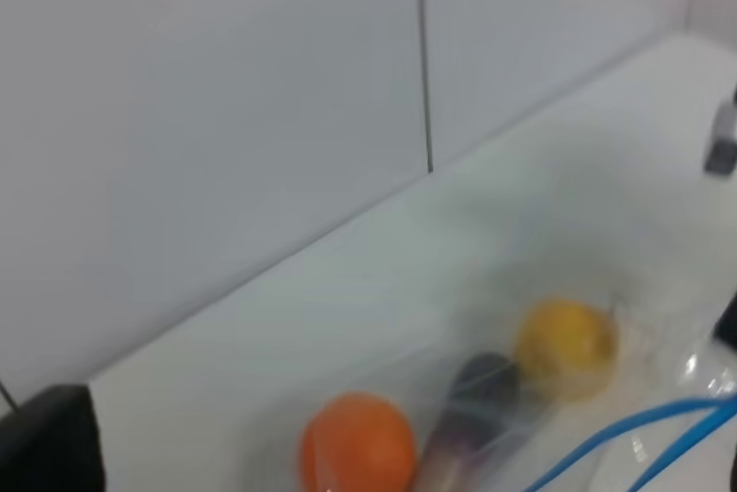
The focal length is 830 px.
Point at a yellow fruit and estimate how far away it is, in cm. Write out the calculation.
Pixel: (567, 346)
Edge pixels: (516, 340), (615, 360)
Size in pixels = sqrt((615 - 516)^2 + (360 - 340)^2) = 101 px
Real size: about 7.4 cm
Distance from the camera = focal length * real size / size in pixels = 830 * 7.4 / 101 = 60.8 cm
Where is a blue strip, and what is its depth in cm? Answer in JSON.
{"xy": [724, 408], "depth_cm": 57.4}
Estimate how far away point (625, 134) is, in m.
0.848
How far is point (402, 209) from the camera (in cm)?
80.6
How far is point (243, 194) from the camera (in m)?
0.689
